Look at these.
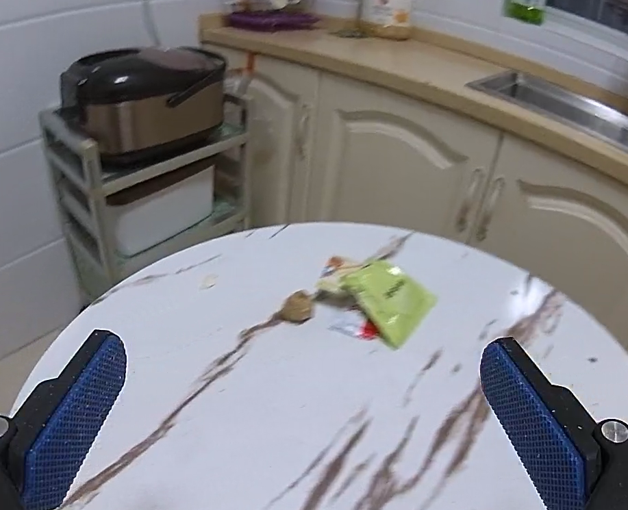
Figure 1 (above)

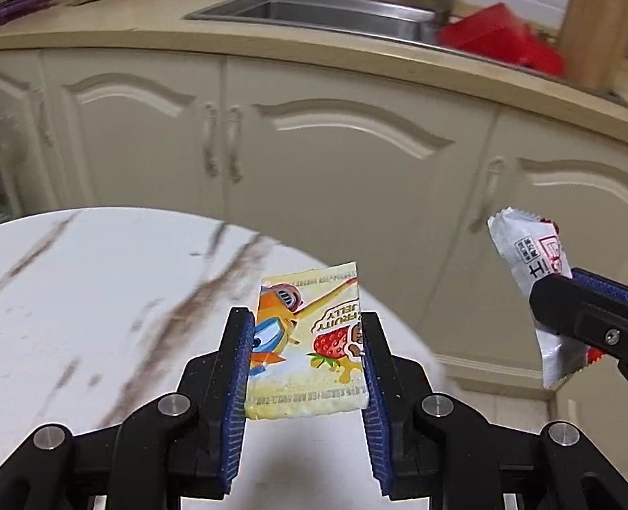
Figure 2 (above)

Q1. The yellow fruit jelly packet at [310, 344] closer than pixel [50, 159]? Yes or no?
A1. yes

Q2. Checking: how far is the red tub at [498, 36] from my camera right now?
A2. 71 centimeters

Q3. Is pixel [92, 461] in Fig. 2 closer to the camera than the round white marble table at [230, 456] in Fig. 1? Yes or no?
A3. yes

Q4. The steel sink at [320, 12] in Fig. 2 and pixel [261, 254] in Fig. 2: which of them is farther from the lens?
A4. the steel sink at [320, 12] in Fig. 2

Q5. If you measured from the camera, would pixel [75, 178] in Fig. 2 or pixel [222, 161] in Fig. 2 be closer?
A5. pixel [222, 161] in Fig. 2

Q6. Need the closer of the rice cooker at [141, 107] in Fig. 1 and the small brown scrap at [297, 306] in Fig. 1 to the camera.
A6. the small brown scrap

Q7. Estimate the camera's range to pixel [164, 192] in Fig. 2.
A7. 92 centimeters

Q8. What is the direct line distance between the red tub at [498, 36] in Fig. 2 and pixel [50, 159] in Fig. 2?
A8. 108 centimeters

